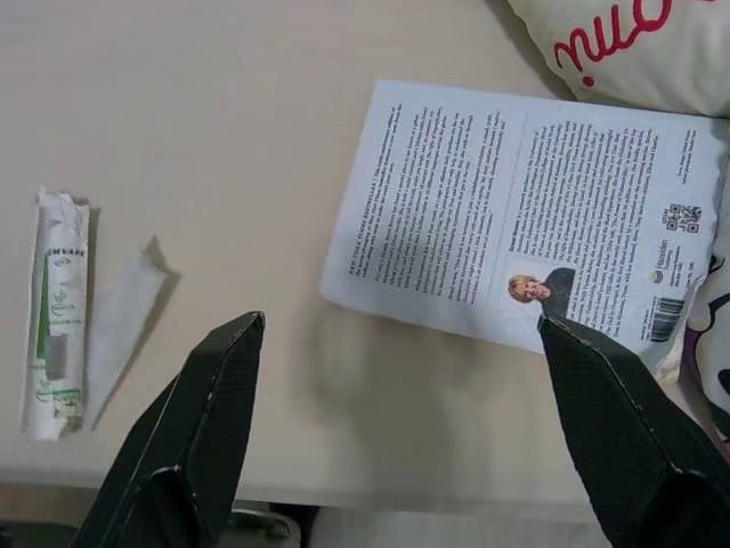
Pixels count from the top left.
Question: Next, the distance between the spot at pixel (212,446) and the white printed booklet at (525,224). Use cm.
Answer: 20.2 cm

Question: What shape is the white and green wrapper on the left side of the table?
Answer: Long, narrow rectangle

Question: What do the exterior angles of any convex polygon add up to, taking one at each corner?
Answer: They always add up to 360 degrees.

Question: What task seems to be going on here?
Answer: The gripper seems to be open and reaching over a table, perhaps to pick up or tidy one of the items on it.

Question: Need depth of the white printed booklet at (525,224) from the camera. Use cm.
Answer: 23.8 cm

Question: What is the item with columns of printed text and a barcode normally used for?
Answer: Reading

